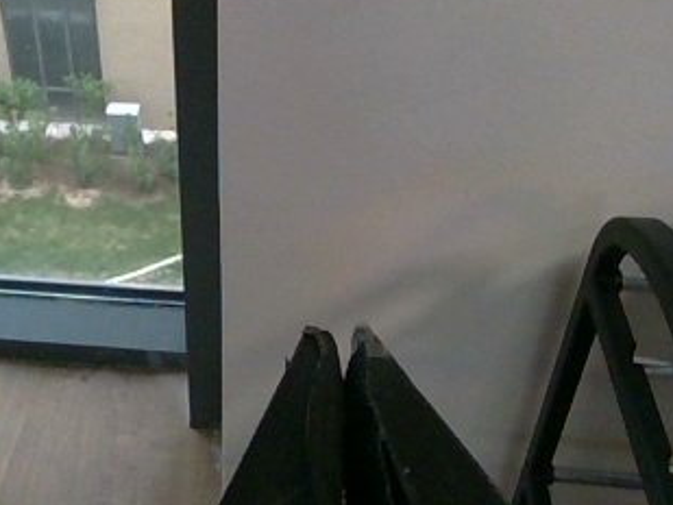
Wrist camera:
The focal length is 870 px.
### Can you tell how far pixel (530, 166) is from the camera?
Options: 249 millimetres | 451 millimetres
451 millimetres

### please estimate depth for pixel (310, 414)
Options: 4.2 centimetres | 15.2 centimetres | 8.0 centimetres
8.0 centimetres

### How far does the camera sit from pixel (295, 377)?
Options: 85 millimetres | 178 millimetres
85 millimetres

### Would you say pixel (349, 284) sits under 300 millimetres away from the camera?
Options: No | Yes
No

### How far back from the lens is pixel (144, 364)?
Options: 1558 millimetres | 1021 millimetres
1021 millimetres

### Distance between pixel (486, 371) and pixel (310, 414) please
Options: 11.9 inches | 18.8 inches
18.8 inches

